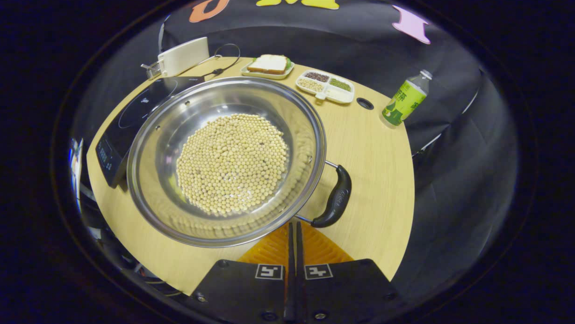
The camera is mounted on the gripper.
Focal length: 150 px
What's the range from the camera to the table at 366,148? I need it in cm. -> The depth is 27.4 cm.
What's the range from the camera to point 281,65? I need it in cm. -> The depth is 36.4 cm.
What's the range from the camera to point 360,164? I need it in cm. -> The depth is 25.2 cm.
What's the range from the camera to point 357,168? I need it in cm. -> The depth is 24.7 cm.
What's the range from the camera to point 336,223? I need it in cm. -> The depth is 19.5 cm.
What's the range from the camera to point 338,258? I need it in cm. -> The depth is 7.6 cm.
